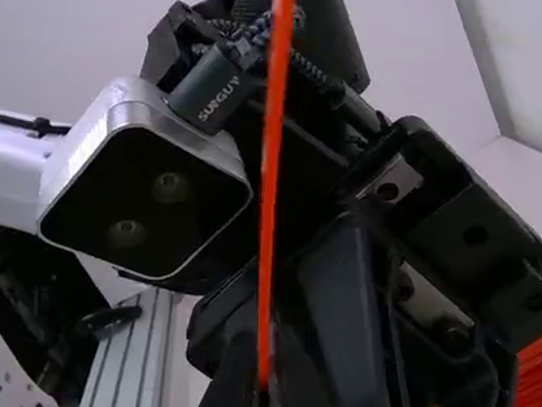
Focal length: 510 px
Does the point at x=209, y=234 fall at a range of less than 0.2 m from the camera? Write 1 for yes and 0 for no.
1
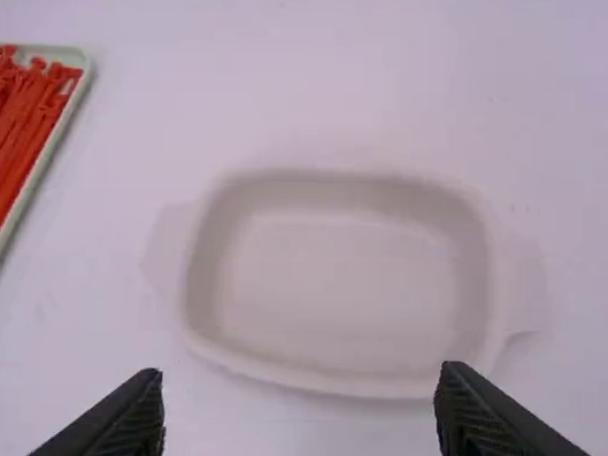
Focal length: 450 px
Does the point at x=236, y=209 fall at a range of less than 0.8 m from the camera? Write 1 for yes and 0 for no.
1
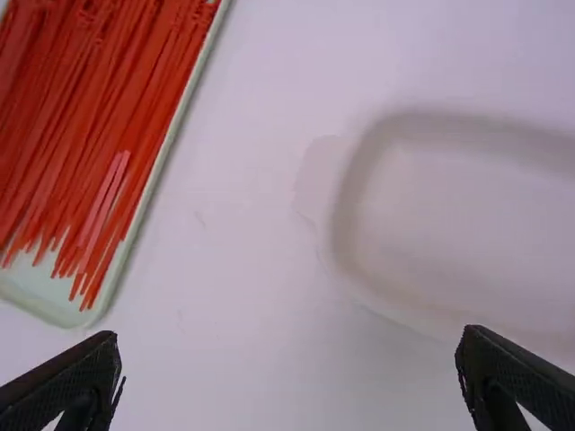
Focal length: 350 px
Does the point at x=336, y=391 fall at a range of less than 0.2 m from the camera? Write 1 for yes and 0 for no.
0
